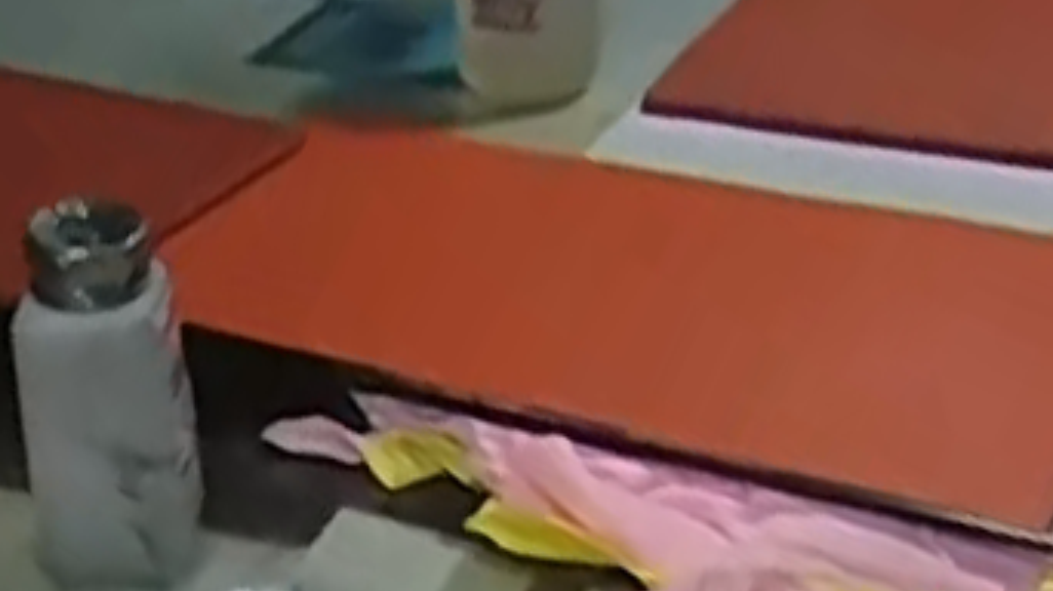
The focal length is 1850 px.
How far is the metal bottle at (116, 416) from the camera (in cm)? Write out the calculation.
Opposite edges: (80, 196), (131, 587)
Physical size ~ 13.4 cm
Apparent size = sqrt((131 - 80)**2 + (587 - 196)**2) = 394 px
Depth = focal length * physical size / apparent size = 1850 * 13.4 / 394 = 62.9 cm
